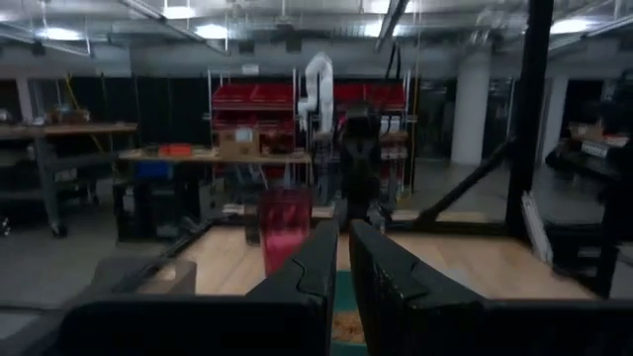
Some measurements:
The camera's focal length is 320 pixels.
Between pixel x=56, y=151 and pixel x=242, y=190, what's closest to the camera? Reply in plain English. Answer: Comparing pixel x=56, y=151 with pixel x=242, y=190, the nearer to the camera is pixel x=56, y=151.
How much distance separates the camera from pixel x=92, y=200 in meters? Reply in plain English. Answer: The distance between the camera and pixel x=92, y=200 comes out to 4.13 m.
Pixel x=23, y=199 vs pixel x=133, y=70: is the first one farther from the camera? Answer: no
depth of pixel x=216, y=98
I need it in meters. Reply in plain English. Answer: The estimated depth of pixel x=216, y=98 from the camera is 4.77 m.
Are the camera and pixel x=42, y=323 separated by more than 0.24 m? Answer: yes
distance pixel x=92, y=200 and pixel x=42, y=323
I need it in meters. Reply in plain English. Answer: distance from pixel x=92, y=200 to pixel x=42, y=323 is roughly 4.60 m
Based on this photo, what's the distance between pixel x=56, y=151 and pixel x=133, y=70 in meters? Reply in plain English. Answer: A straight line from pixel x=56, y=151 to pixel x=133, y=70 would be 1.96 m long.
